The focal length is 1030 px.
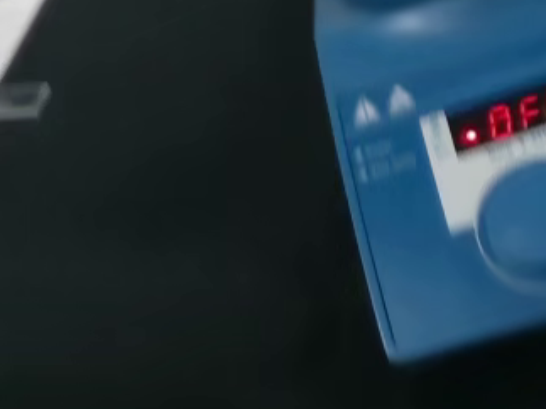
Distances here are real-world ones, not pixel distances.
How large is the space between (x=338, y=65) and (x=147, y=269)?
0.115 meters

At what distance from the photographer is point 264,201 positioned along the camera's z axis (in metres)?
0.402

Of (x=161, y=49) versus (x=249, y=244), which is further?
(x=161, y=49)

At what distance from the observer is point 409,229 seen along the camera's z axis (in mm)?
323

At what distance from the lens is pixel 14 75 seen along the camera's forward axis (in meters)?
0.529

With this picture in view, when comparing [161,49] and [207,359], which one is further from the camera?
[161,49]

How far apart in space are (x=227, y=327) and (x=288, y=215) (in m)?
0.049

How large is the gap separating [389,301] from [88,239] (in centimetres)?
15.9

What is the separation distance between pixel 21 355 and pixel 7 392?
0.050 ft

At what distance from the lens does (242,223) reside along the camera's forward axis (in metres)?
0.400

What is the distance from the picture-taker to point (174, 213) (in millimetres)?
419

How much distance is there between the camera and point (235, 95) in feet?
1.463

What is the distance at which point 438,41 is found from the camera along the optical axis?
1.120ft

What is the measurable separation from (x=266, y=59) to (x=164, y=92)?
5.0 cm

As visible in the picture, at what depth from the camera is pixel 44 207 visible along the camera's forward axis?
1.497ft

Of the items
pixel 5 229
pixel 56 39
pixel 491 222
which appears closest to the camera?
pixel 491 222

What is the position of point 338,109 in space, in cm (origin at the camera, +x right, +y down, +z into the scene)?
(2.2, -3.2, 34.7)

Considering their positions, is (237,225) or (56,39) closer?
(237,225)

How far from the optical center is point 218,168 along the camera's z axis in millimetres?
424

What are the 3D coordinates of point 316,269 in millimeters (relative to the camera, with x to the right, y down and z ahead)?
(16, 23, 372)

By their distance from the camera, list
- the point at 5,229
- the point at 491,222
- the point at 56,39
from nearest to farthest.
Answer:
the point at 491,222, the point at 5,229, the point at 56,39

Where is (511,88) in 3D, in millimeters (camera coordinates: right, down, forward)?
(75, -37, 322)

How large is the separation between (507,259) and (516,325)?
1.9cm
